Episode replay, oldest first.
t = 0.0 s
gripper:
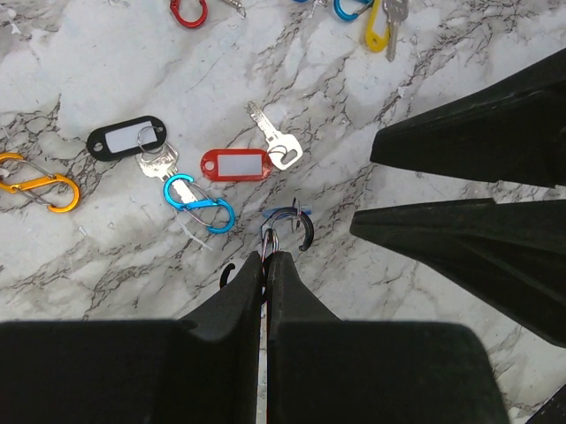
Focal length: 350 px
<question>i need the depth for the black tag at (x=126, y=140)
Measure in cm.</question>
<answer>approximately 21.9 centimeters</answer>
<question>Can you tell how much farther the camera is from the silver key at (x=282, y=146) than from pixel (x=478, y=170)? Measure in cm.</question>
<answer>approximately 11.8 centimeters</answer>
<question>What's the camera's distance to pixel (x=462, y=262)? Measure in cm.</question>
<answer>approximately 11.2 centimeters</answer>
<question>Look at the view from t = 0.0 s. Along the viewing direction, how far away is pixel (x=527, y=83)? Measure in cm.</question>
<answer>approximately 9.7 centimeters</answer>
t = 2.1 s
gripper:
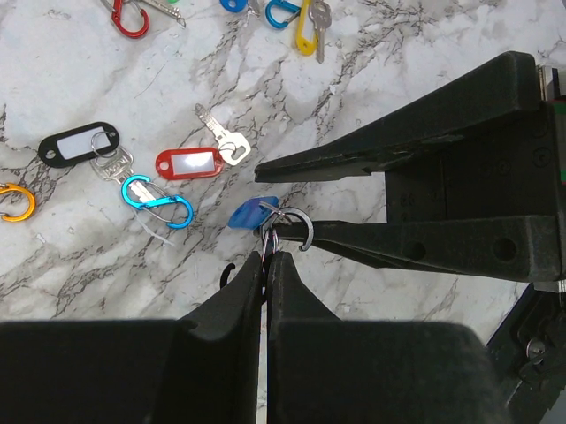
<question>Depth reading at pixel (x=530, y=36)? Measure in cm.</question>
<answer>approximately 41.8 centimeters</answer>
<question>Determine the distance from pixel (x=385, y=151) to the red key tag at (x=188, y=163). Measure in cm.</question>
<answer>approximately 15.4 centimeters</answer>
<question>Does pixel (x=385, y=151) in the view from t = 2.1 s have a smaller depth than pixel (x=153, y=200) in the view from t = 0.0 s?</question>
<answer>yes</answer>
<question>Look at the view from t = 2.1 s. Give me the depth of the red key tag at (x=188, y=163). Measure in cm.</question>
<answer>approximately 25.2 centimeters</answer>
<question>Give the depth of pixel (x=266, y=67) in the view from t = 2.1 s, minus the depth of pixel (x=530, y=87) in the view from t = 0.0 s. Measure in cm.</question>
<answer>18.6 centimeters</answer>
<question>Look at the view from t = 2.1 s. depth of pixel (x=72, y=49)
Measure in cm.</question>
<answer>approximately 22.9 centimeters</answer>
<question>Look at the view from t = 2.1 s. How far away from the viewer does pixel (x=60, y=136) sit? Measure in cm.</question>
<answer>approximately 22.2 centimeters</answer>
